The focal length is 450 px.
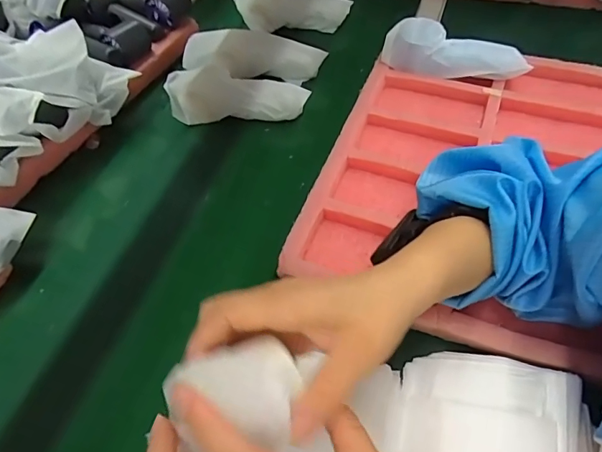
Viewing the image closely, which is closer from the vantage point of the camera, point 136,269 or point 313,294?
point 313,294

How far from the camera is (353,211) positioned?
0.48 metres

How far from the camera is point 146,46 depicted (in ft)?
2.28

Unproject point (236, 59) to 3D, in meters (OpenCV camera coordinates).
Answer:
(-0.094, -0.244, 0.664)

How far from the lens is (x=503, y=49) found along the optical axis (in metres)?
0.59

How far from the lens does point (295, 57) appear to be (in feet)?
2.15

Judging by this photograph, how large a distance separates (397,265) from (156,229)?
12.31 inches

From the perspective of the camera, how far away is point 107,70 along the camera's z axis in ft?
2.02

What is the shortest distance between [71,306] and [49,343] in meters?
0.04

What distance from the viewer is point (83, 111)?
1.945 ft

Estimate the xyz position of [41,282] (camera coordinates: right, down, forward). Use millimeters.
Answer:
(-292, 64, 523)

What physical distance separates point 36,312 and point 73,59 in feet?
1.02

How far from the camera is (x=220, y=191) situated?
0.53 m

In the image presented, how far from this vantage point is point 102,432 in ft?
1.62

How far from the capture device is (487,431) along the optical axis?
13.55 inches

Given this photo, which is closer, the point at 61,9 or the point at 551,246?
the point at 551,246

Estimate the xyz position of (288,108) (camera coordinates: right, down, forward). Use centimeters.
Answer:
(-1.6, -15.8, 60.9)

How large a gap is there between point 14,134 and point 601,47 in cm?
92.3

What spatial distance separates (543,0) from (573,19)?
0.216 feet

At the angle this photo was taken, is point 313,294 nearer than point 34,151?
Yes

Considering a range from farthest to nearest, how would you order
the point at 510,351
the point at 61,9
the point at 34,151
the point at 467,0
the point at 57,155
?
the point at 467,0 → the point at 61,9 → the point at 57,155 → the point at 34,151 → the point at 510,351

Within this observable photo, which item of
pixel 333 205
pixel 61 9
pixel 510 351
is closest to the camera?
pixel 510 351

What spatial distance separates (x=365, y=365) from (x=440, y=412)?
0.516 ft
